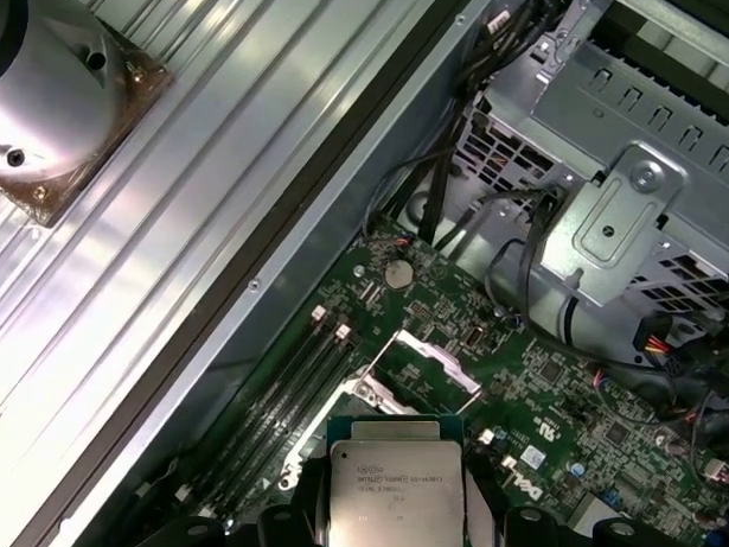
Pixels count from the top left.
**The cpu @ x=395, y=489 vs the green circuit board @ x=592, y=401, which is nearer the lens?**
The cpu.

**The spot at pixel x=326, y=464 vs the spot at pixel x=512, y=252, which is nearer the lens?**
The spot at pixel x=326, y=464.

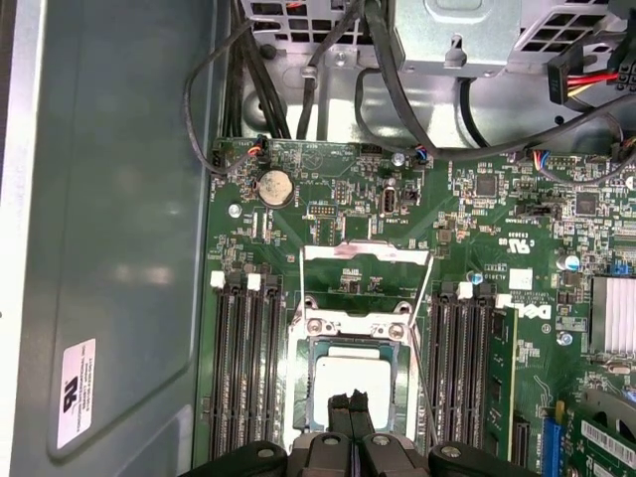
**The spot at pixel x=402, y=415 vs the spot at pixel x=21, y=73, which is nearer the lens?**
The spot at pixel x=21, y=73.

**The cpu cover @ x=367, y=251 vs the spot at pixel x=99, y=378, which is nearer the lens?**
The spot at pixel x=99, y=378.

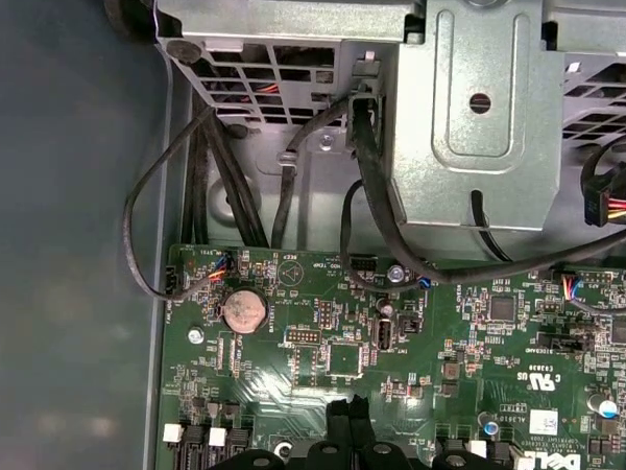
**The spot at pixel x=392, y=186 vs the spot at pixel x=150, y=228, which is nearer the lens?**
The spot at pixel x=392, y=186.

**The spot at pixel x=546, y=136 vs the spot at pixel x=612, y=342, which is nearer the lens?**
The spot at pixel x=546, y=136.

